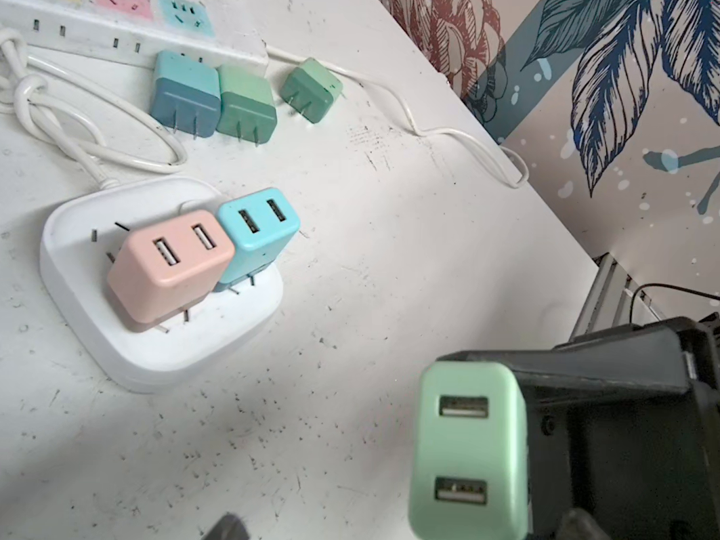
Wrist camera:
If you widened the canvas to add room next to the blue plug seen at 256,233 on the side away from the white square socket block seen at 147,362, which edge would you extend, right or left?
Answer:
right
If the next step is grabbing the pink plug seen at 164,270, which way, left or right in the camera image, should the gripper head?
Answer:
left
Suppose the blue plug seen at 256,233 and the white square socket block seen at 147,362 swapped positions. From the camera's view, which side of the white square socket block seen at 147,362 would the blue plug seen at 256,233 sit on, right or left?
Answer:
left
